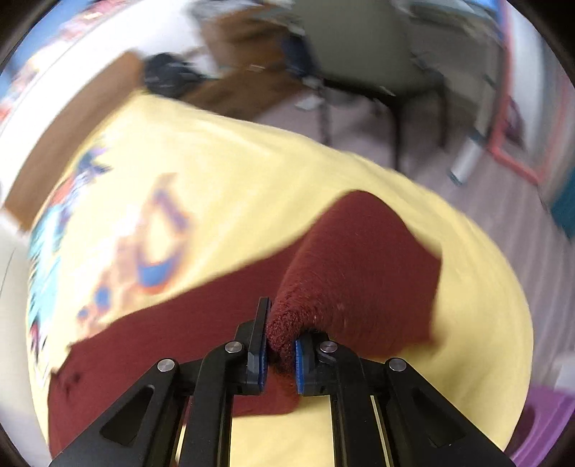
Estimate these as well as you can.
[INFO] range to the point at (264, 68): 1.175 m
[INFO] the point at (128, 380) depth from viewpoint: 0.189 m
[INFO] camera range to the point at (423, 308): 0.153 m
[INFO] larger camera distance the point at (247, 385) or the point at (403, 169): the point at (403, 169)
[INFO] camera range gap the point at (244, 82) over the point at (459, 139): 0.384 m
